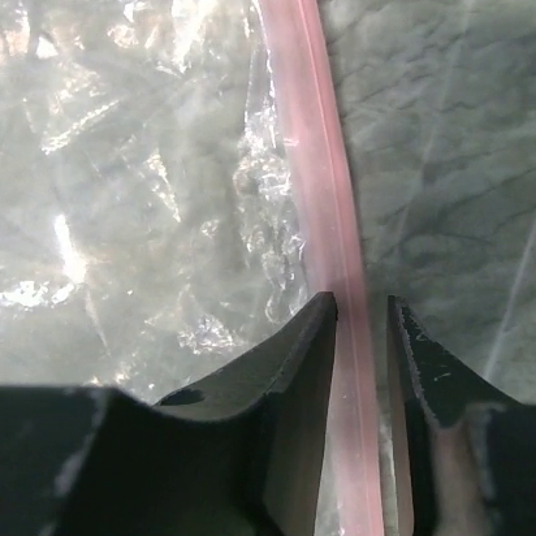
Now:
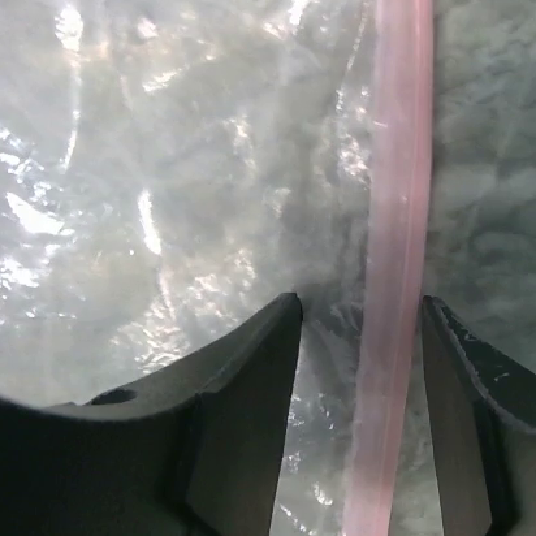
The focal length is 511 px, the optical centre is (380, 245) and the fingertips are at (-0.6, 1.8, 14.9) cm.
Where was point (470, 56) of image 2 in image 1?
[387, 63]
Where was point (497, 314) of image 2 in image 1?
[433, 314]
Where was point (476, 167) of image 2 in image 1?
[402, 172]
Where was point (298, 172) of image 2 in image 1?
[220, 189]
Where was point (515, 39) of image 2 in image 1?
[432, 44]
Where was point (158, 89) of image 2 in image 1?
[62, 112]
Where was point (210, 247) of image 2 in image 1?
[136, 269]
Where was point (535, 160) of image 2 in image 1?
[459, 162]
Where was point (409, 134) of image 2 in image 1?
[321, 148]
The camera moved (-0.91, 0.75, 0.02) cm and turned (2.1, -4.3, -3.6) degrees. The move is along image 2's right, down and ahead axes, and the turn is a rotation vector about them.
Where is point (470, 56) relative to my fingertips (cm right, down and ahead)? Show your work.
In image 1: (387, 63)
Lens distortion: small
Corrected for the turn = (387, 63) rotated by (-2.1, 4.3, 3.6) degrees = (436, 85)
Disparity in x = 436 - 470 = -34 px
Pixels from centre = 436 - 380 = 56 px
Depth = (focal length * move right - pixels from centre * move ahead) / disparity = (511 * (-0.91) - 56 * 0.02) / (-34) = (-465.01 - 1.12) / (-34) = -466.13 / (-34) = 13.7 cm
Right of the camera = (x - centre x) * depth / focal length = (470 - 380) * 13.7 / 511 = 2.4 cm
Down from the camera = (y - centre y) * depth / focal length = (56 - 245) * 13.7 / 511 = -5.1 cm
From the fingertips = (right, down, depth) - fingertips = (2.4, -5.1, 13.7) - (-0.6, 1.8, 14.9) = (3.0, -6.9, -1.2) cm
Between the fingers? no
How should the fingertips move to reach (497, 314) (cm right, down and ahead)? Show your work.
In image 1: (433, 314)
Lens distortion: small
Corrected for the turn = (433, 314) rotated by (-2.1, 4.3, 3.6) degrees = (467, 338)
Disparity in x = 467 - 497 = -30 px
Pixels from centre = 467 - 380 = 87 px
Depth = (focal length * move right - pixels from centre * move ahead) / disparity = (511 * (-0.91) - 87 * 0.02) / (-30) = (-465.01 - 1.74) / (-30) = -466.75 / (-30) = 15.6 cm
Right of the camera = (x - centre x) * depth / focal length = (497 - 380) * 15.6 / 511 = 3.6 cm
Down from the camera = (y - centre y) * depth / focal length = (314 - 245) * 15.6 / 511 = 2.1 cm
From the fingertips = (right, down, depth) - fingertips = (3.6, 2.1, 15.6) - (-0.6, 1.8, 14.9) = (4.2, 0.3, 0.7) cm
Between the fingers? maybe
